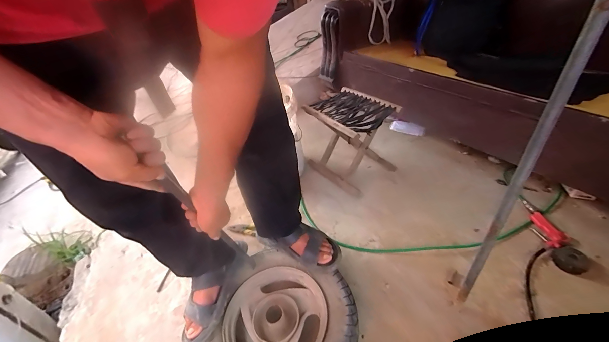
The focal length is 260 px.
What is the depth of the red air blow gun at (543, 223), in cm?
82.4
